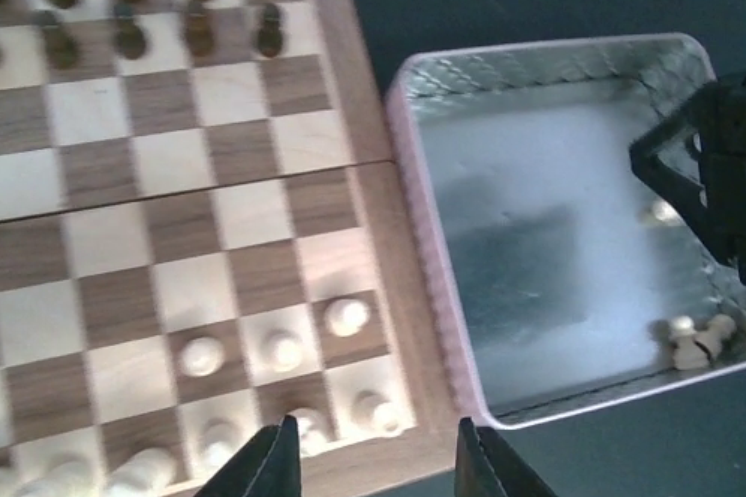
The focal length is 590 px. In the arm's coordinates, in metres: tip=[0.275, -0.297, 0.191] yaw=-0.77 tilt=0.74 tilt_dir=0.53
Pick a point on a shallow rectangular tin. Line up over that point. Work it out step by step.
Shallow rectangular tin: pixel (556, 286)
Spot straight below the gripper: (291, 428)
Error right in the image ≈ 0.137 m
Error up in the image ≈ 0.071 m
Image right, in the arm's axes = (cos(yaw), sin(yaw)) = (cos(-0.77), sin(-0.77)) = (0.718, -0.696)
Image up, in the arm's axes = (-sin(yaw), cos(yaw)) = (0.696, 0.718)
Move = error right × image right + error up × image up = 0.137 × (0.718, -0.696) + 0.071 × (0.696, 0.718) = (0.148, -0.044) m
Goal = tip + move = (0.275, -0.297) + (0.148, -0.044) = (0.423, -0.341) m
Distance to move = √(0.148² + (-0.044)²) = 0.154 m
Lined up before the move (within 0.02 m)? 0.154 ≥ 0.02, so no
